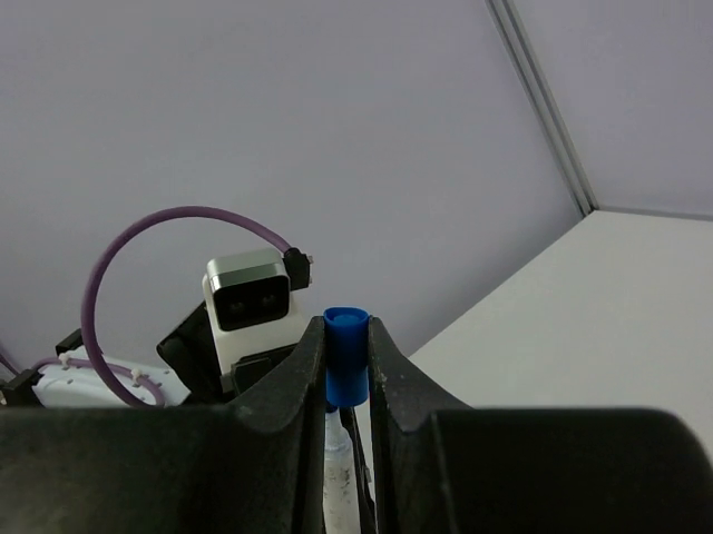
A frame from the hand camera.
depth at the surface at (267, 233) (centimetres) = 27.1
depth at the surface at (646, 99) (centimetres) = 65.9
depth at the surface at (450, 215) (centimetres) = 83.5
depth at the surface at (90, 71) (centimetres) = 62.7
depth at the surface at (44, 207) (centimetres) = 64.7
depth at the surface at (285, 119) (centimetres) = 71.5
